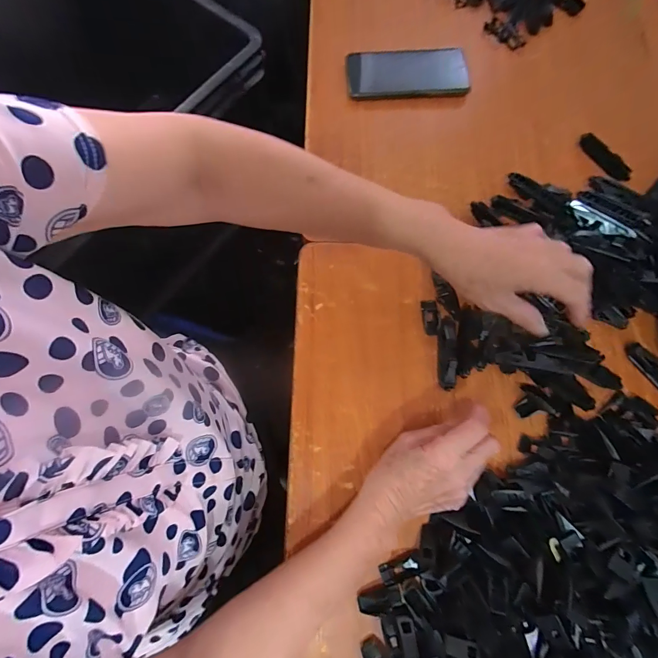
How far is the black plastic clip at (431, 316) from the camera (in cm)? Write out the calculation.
Edges: (428, 300), (434, 336)
True size parallel to the image plane ≈ 4.2 cm
Apparent size = sqrt((434 - 428)^2 + (336 - 300)^2) = 36 px
Focal length ≈ 350 px
Distance from the camera = focal length * true size / apparent size = 350 * 4.2 / 36 = 40.8 cm
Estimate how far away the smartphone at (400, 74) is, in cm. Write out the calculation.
Edges: (346, 77), (468, 71)
True size parallel to the image plane ≈ 17.6 cm
Apparent size = sqrt((468 - 346)^2 + (77 - 71)^2) = 122 px
Distance from the camera = focal length * true size / apparent size = 350 * 17.6 / 122 = 50.5 cm
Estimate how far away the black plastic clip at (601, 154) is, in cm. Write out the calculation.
Edges: (580, 135), (629, 180)
True size parallel to the image plane ≈ 8.8 cm
Apparent size = sqrt((629 - 580)^2 + (180 - 135)^2) = 67 px
Distance from the camera = focal length * true size / apparent size = 350 * 8.8 / 67 = 46.0 cm
